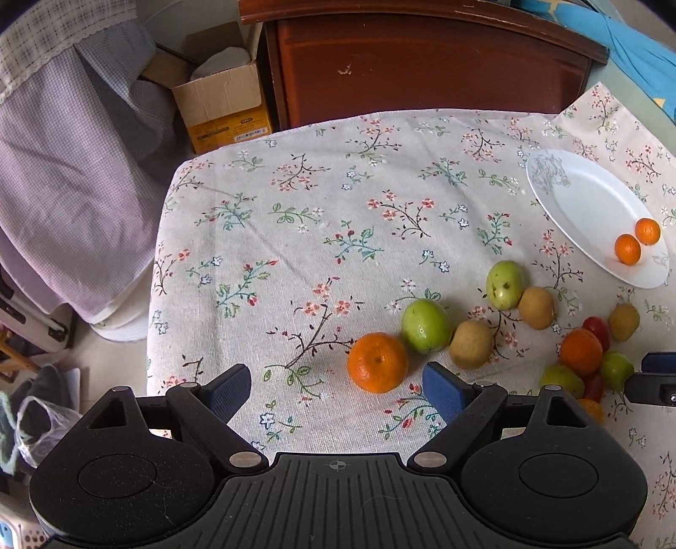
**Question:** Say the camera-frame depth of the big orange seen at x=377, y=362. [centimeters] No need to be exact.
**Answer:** about 16 centimeters

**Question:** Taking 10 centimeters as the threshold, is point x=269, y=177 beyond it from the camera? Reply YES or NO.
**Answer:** YES

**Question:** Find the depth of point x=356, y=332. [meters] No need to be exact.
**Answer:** about 0.20 meters

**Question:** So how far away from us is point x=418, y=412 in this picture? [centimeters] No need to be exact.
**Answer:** about 16 centimeters

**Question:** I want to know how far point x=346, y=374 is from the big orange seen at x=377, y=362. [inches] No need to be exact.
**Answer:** about 1 inch

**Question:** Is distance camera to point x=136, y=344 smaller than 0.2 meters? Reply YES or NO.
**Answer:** NO

